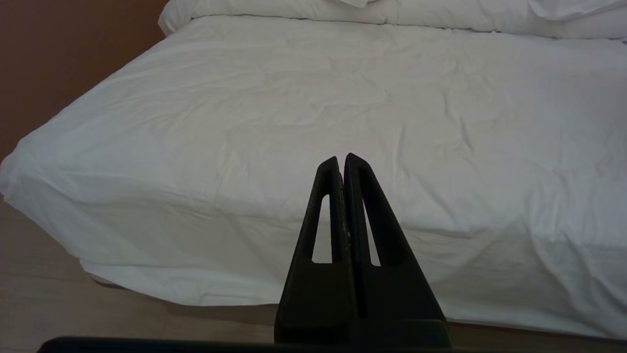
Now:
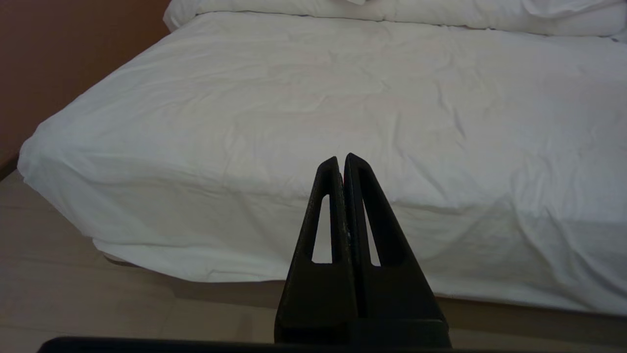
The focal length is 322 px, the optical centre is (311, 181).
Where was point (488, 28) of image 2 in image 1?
[493, 31]
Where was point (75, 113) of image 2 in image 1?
[58, 127]
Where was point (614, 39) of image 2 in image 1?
[625, 42]
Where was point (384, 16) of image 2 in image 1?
[386, 19]
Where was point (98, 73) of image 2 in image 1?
[94, 77]
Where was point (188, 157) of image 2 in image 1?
[178, 176]
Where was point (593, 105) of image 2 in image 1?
[608, 114]
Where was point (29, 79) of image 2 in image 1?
[21, 85]
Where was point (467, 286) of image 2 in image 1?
[476, 310]
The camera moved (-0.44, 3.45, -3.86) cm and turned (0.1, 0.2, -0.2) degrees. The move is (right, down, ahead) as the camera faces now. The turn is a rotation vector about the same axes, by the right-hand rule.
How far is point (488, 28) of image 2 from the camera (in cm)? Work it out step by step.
Match in image 1: (493, 31)
Lens distortion: small
With the camera's turn undone = (493, 31) rotated by (-0.1, -0.2, 0.2) degrees = (492, 33)
Disparity in y = 33 − 28 = 5 px, too small to triangulate
Estimated depth ≈ 122.0 cm
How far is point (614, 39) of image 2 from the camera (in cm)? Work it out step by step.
Match in image 1: (625, 42)
Lens distortion: small
With the camera's turn undone = (625, 42) rotated by (-0.1, -0.2, 0.2) degrees = (623, 44)
Disparity in x = 623 − 614 = 9 px, too small to triangulate
Estimated depth ≈ 118.9 cm
